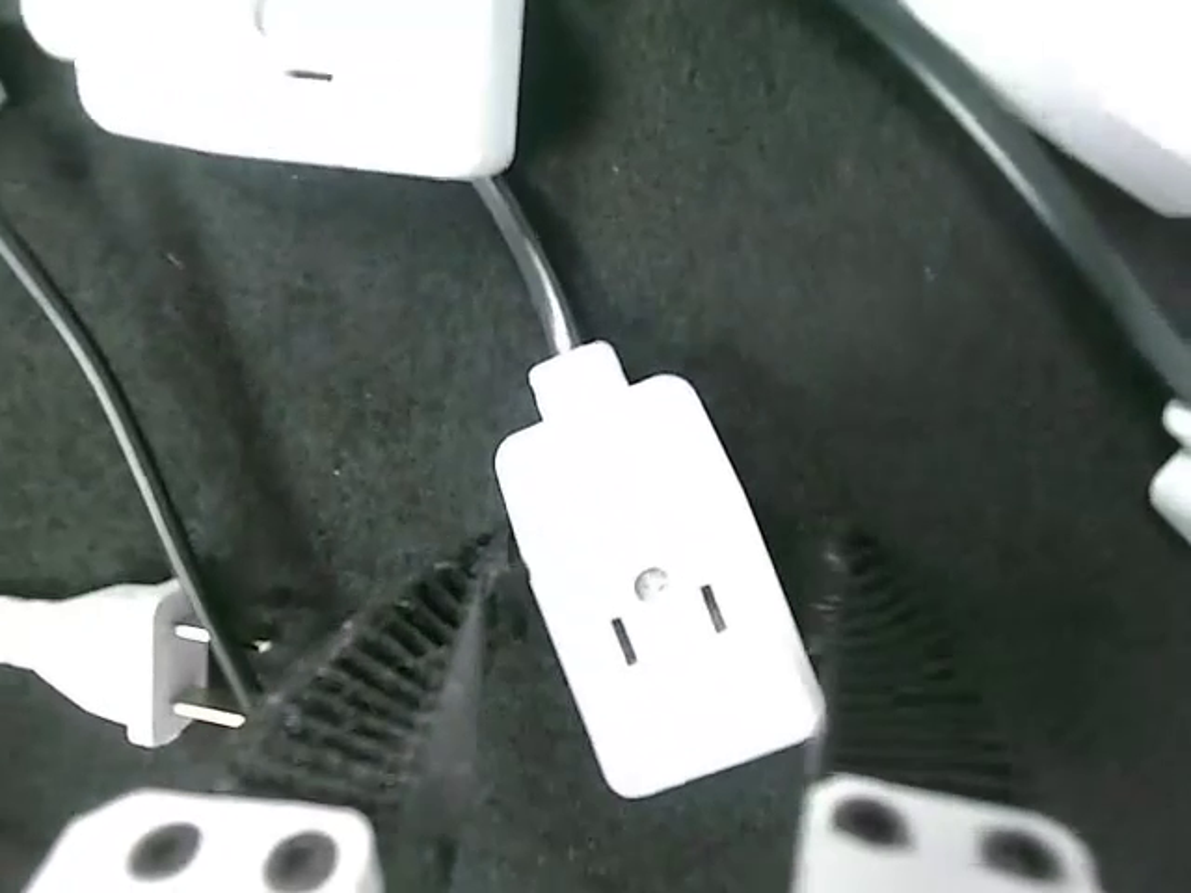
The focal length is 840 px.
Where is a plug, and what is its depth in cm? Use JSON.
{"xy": [659, 596], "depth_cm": 10.6}
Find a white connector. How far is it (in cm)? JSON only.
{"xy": [105, 646], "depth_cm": 12.2}
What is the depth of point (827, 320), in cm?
11.9
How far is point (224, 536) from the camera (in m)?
0.129
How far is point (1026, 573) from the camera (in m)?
0.126
